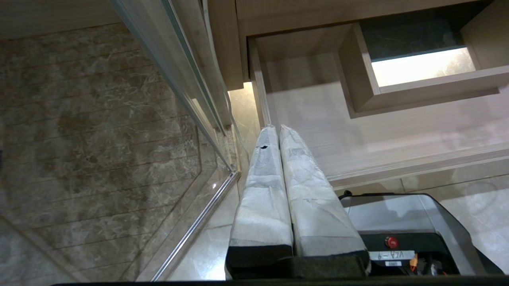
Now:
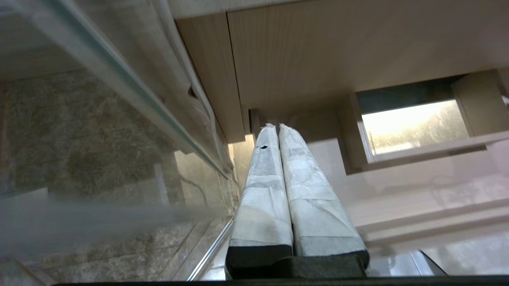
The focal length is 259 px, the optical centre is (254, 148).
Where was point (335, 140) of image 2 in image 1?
[338, 83]
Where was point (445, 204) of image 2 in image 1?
[455, 148]
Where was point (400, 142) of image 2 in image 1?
hidden
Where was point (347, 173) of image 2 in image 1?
[351, 116]
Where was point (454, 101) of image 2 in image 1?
[463, 48]
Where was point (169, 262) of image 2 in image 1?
[164, 222]
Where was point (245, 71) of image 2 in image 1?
out of view
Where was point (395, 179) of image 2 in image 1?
[402, 123]
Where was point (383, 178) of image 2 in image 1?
[389, 121]
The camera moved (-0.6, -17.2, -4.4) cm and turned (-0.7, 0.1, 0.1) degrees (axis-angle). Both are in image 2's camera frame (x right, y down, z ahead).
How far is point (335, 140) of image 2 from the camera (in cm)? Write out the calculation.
Same point in image 1: (338, 83)
Lens distortion: small
With the camera's turn undone = (338, 83) rotated by (0.7, -0.1, -0.1) degrees = (338, 80)
Disparity in y = 80 − 140 = -60 px
Pixels from centre = 80 − 148 = -68 px
Depth = (focal length × move down − pixels from centre × move ahead) ÷ disparity = (259 × (-17.2) − (-68) × (-4.4)) ÷ (-60) = (-4454.8 − 299.2) ÷ (-60) = -4754 ÷ (-60) = 79.2 cm
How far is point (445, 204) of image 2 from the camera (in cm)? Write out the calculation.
Same point in image 1: (455, 148)
Lens distortion: small
With the camera's turn undone = (455, 148) rotated by (0.7, -0.1, -0.1) degrees = (454, 144)
Disparity in y = 144 − 204 = -60 px
Pixels from centre = 144 − 148 = -4 px
Depth = (focal length × move down − pixels from centre × move ahead) ÷ disparity = (259 × (-17.2) − (-4) × (-4.4)) ÷ (-60) = (-4454.8 − 17.6) ÷ (-60) = -4472.4 ÷ (-60) = 74.5 cm
